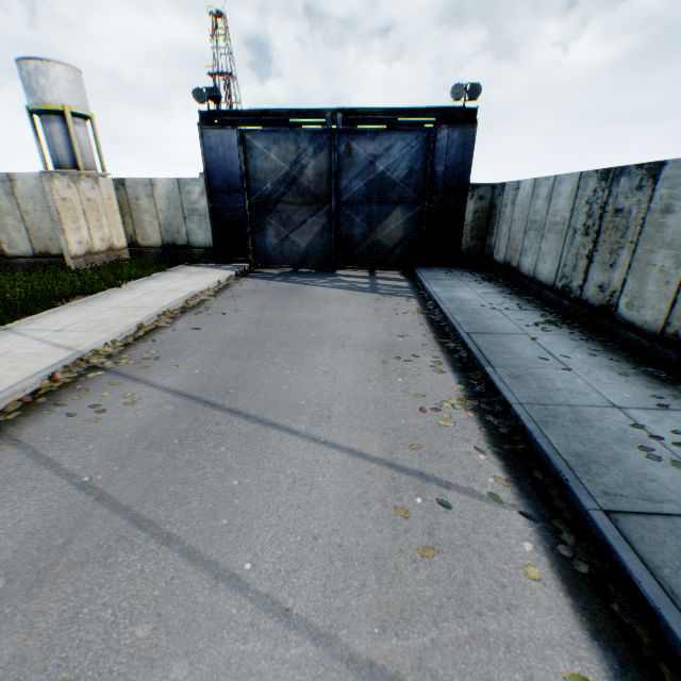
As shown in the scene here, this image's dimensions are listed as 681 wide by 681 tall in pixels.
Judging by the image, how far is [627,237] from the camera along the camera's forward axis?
677 cm

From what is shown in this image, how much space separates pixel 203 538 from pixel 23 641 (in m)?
1.28

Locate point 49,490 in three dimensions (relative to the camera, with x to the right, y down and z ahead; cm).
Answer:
(-319, 164, 373)

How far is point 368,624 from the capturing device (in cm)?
256

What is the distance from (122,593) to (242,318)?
22.9 feet

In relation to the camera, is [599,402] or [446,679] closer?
[446,679]

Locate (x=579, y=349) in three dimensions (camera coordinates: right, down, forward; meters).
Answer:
(4.80, 0.18, 6.85)

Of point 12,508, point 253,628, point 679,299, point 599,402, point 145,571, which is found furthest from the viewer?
point 679,299

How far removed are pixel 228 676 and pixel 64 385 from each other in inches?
218

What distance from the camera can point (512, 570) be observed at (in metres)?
2.94

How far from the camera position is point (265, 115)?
45.6ft

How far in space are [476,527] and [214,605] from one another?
242 cm

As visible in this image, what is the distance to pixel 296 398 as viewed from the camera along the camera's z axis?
216 inches

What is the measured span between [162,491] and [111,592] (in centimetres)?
104

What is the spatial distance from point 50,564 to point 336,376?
167 inches

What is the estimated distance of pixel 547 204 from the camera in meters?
9.77

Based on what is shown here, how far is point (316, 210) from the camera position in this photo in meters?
14.9

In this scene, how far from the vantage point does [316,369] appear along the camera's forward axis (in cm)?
641

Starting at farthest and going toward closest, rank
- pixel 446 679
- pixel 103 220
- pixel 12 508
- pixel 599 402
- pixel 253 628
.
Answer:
1. pixel 103 220
2. pixel 599 402
3. pixel 12 508
4. pixel 253 628
5. pixel 446 679

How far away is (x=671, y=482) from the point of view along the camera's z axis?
361 cm

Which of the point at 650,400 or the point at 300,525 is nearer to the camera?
the point at 300,525

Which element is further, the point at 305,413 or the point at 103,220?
the point at 103,220

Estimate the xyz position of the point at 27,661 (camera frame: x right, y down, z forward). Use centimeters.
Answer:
(-216, 221, 235)
